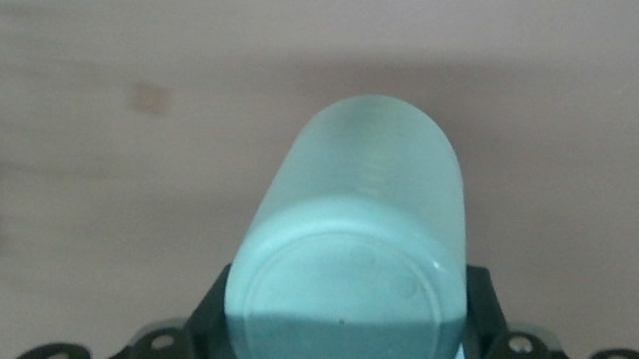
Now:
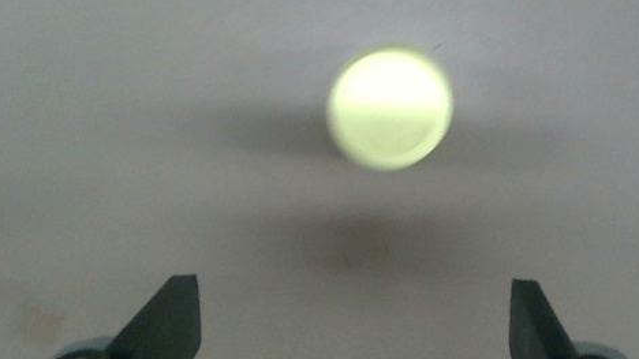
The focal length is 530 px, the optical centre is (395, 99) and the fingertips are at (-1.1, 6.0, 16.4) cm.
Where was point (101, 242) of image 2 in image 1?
[193, 21]
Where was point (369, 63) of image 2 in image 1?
out of view
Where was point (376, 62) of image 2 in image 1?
out of view
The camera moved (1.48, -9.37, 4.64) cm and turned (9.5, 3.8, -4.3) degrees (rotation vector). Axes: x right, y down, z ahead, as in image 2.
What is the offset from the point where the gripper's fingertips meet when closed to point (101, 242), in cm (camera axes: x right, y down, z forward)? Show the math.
Match in image 1: (193, 21)
Lens distortion: small
Without the rotation = (193, 21) rotated by (-9.5, -3.8, 4.3) degrees = (158, 92)
Parallax in y = 92 − 242 = -150 px
Pixels from centre = 92 − 99 = -7 px
Depth = (focal length × move down − pixels from centre × move ahead) ÷ parallax = (530 × (-9.37) − (-7) × 4.64) ÷ (-150) = (-4966.1 − (-32.48)) ÷ (-150) = -4933.62 ÷ (-150) = 32.9 cm
Right of the camera ≈ -18.4 cm
Down from the camera ≈ 9.0 cm
Offset = (right, down, depth) − fingertips = (-18.4, 9.0, 32.9) − (-1.1, 6.0, 16.4) = (-17.3, 3.0, 16.5) cm
Between the fingers? no
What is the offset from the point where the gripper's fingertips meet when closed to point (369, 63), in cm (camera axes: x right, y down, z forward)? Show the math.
Match in image 1: out of view, so can't triangulate
Depth ≈ 25.3 cm
Right of the camera = (x − centre x) × depth ÷ focal length = (369 − 395) × 25.3 ÷ 530 = -1.2 cm
Down from the camera = (y − centre y) × depth ÷ focal length = (63 − 99) × 25.3 ÷ 530 = -1.7 cm
Offset = (right, down, depth) − fingertips = (-1.2, -1.7, 25.3) − (-1.1, 6.0, 16.4) = (-0.1, -7.7, 8.9) cm
Between the fingers? no
